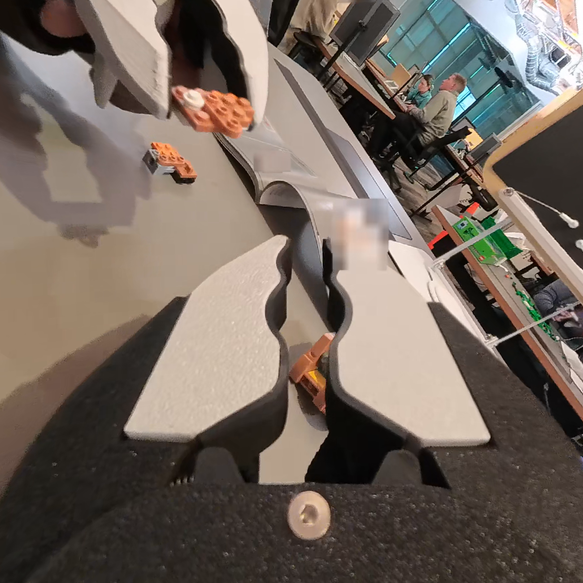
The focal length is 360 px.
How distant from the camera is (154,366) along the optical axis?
79 mm

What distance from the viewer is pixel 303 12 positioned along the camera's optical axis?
2.014 m

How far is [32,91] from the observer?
231 mm

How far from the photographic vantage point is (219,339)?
0.278 feet

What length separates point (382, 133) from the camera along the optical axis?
3.871 meters

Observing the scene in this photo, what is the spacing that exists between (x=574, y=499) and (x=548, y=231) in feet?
1.735

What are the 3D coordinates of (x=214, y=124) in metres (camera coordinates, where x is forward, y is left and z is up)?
(0.137, 0.029, 0.065)

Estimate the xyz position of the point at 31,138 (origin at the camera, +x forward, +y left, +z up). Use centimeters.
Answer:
(21.1, 15.0, 9.0)

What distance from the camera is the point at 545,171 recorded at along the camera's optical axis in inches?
18.91

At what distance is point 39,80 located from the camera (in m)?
0.240

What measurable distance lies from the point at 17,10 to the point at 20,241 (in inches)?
5.47

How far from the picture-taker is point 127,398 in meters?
0.073

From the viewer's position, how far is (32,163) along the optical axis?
20.3 centimetres

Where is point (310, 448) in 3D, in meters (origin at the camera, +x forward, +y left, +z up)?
(0.223, -0.012, -0.091)
